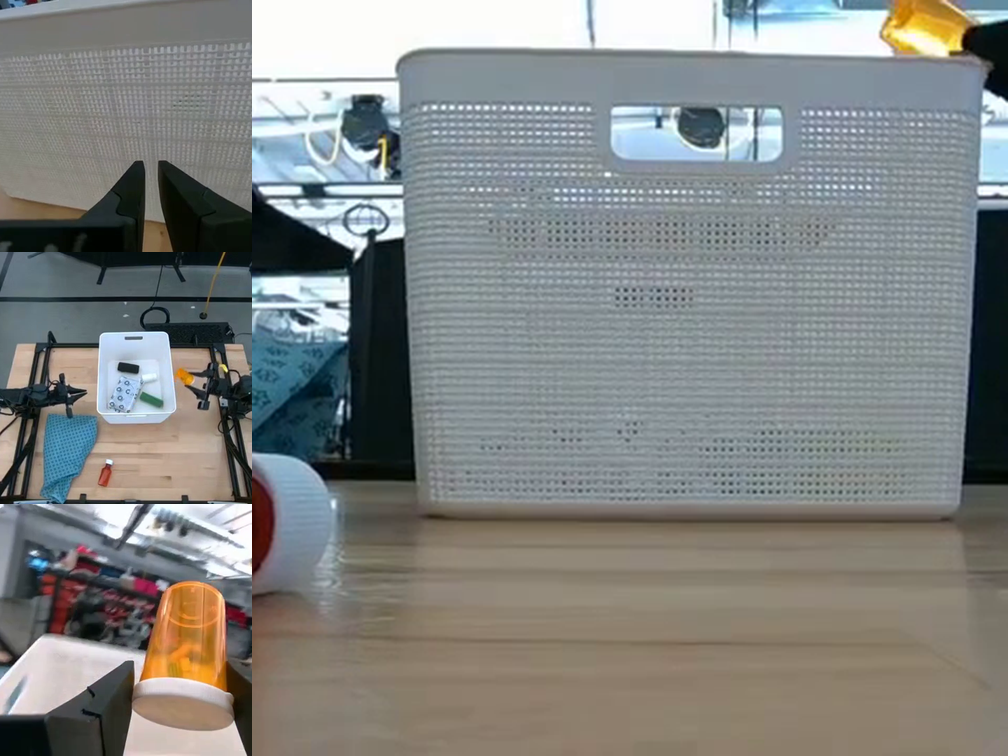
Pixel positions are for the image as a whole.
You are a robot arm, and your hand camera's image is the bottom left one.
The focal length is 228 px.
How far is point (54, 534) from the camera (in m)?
4.201
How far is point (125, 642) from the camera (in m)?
2.305
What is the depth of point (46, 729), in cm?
3.6
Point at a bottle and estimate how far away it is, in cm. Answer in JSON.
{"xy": [185, 655], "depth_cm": 9.1}
